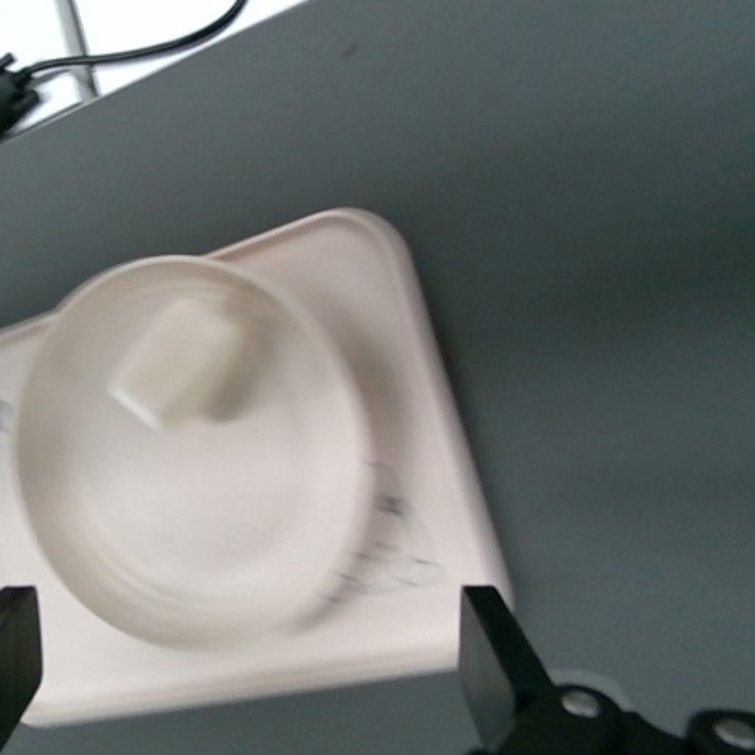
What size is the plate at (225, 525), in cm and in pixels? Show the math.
Physical size ≈ 20.6 cm
Edges: (193, 259), (193, 644)
Size in pixels = 644 - 259 = 385 px
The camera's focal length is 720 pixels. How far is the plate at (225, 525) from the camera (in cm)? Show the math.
Distance from the camera = focal length * physical size / size in pixels = 720 * 20.6 / 385 = 38.5 cm
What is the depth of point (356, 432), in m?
0.357
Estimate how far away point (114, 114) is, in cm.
40.4
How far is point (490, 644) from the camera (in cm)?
12.4
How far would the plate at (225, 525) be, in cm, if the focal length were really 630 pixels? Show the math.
Distance from the camera = focal length * physical size / size in pixels = 630 * 20.6 / 385 = 33.7 cm
